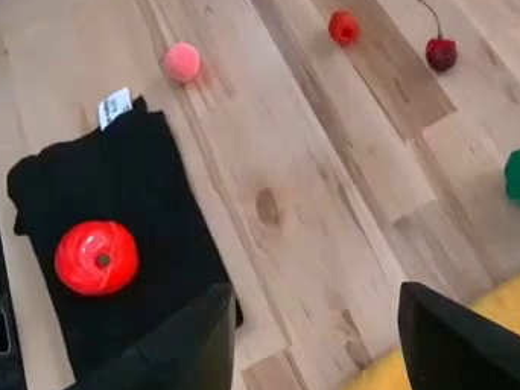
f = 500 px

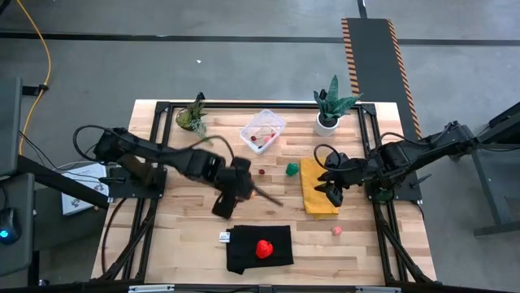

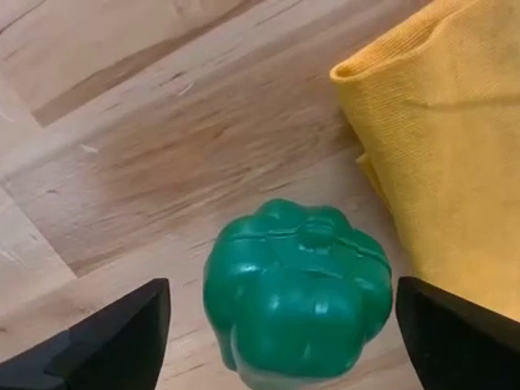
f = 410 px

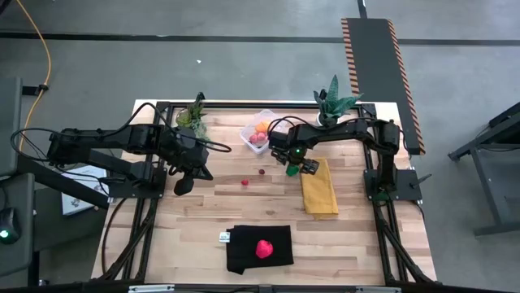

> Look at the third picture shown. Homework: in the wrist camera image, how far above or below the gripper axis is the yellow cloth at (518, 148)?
Roughly 0.038 m up.
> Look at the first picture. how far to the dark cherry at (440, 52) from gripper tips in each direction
It needs 0.104 m to the right, 0.044 m up and 0.273 m forward.
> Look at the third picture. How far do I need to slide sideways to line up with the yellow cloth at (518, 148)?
Close to 0.057 m to the right.
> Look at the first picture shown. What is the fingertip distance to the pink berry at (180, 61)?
The gap is 0.363 m.
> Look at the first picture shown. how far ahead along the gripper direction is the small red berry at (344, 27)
0.317 m in the pointing direction.
